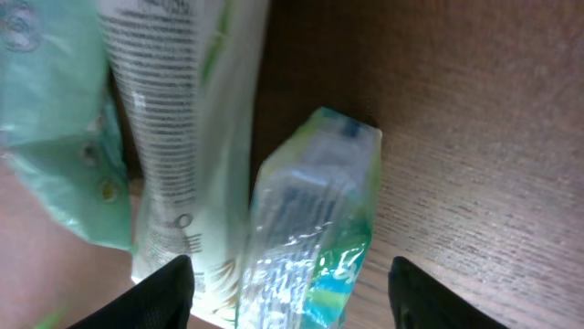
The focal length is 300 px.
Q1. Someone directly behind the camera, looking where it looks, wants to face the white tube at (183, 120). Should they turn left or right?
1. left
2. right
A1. 1.

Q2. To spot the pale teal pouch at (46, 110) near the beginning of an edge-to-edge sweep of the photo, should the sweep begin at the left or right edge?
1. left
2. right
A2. 1.

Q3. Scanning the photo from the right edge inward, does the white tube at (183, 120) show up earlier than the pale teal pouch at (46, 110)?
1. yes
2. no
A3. 1.

